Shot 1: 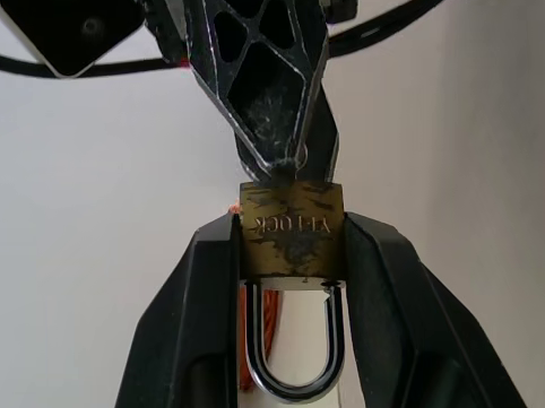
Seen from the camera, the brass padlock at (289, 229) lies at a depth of nine centimetres.
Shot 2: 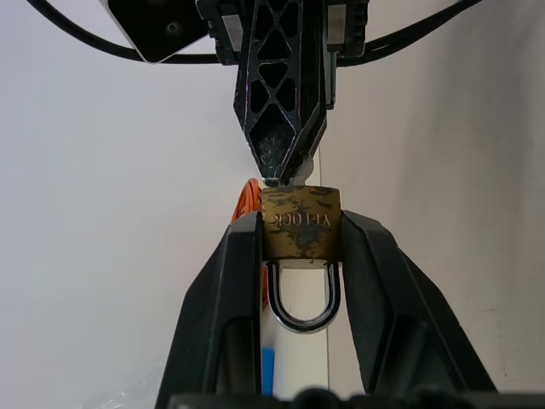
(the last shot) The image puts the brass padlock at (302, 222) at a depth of nine centimetres.
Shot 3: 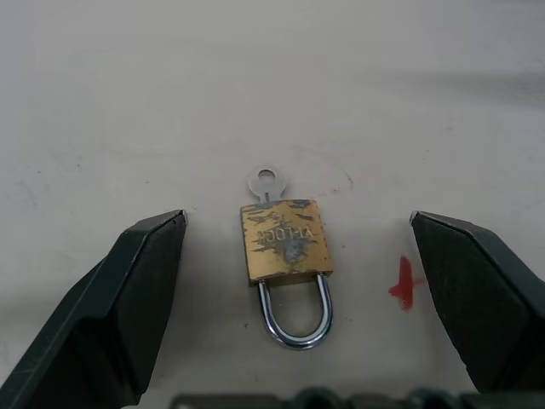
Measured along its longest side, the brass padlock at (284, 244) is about six centimetres.
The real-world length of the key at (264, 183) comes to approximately six centimetres.
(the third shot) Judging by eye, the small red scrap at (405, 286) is ten centimetres from the camera.
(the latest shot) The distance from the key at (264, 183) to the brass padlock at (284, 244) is three centimetres.
